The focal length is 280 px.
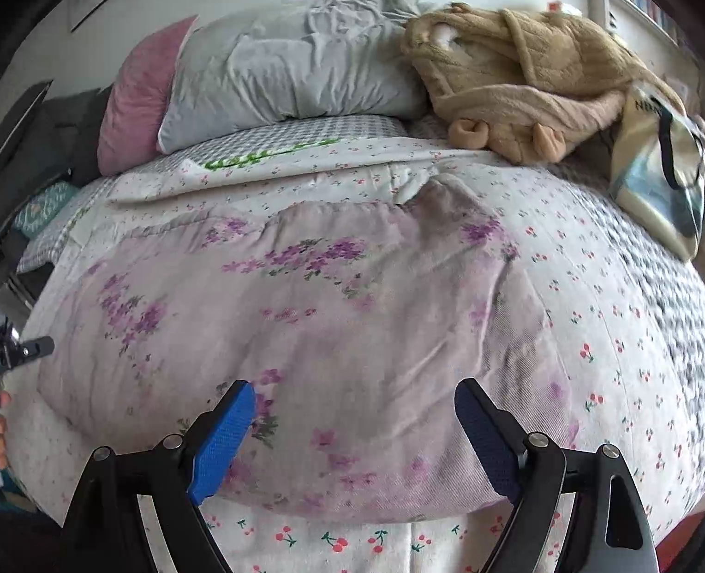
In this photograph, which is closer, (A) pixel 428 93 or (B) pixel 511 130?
(B) pixel 511 130

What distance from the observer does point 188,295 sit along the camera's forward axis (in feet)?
0.652

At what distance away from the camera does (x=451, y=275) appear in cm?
18.7

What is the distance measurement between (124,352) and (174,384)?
6.1 cm

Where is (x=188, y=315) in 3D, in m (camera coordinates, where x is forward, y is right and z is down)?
(0.184, -0.121, 0.020)

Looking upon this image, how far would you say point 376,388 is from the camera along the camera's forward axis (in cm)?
14.2

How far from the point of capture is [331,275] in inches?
8.19

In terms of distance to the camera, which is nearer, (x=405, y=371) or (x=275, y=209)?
(x=405, y=371)

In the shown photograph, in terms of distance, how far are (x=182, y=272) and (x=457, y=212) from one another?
259mm

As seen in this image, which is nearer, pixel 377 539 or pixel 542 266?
pixel 377 539

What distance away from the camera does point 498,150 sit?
1.380 feet

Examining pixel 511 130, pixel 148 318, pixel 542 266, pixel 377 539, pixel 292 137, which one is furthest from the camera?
pixel 292 137

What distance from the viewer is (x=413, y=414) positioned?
13.0 centimetres

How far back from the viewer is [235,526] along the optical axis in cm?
13.3

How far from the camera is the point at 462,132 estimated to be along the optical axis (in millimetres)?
432

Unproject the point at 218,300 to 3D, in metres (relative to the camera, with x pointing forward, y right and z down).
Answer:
(0.190, -0.098, 0.009)

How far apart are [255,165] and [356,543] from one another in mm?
517

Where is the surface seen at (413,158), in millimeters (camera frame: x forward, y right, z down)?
(429, 100, -212)

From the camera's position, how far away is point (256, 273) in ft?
0.677

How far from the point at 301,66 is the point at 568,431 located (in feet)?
2.763

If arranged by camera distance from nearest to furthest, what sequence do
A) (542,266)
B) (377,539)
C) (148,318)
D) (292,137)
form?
(377,539) → (148,318) → (542,266) → (292,137)

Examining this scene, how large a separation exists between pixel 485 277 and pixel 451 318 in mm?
46

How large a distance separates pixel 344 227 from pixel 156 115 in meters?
1.001
